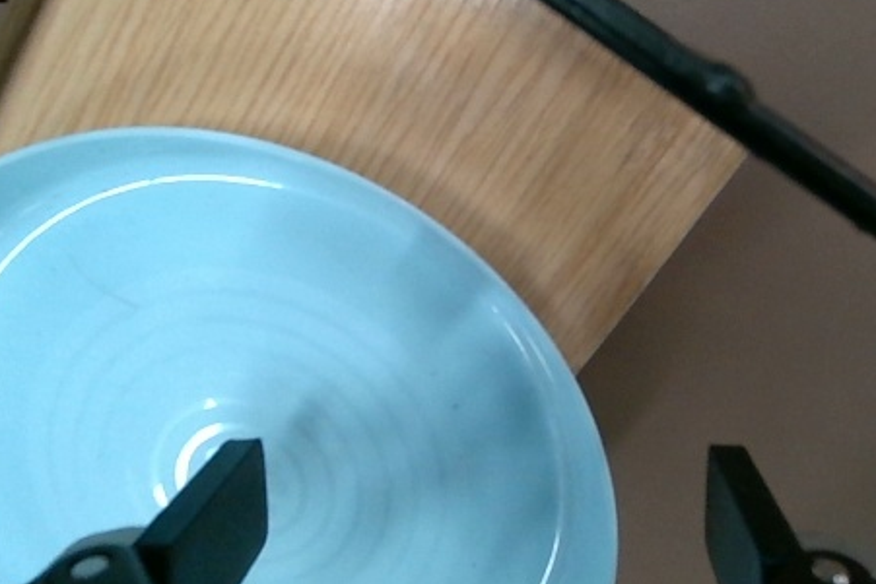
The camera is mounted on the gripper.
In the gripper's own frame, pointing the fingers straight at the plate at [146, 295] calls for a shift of 7.8 centimeters to the left and 3.6 centimeters up.
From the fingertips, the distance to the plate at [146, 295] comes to 8.6 centimeters.
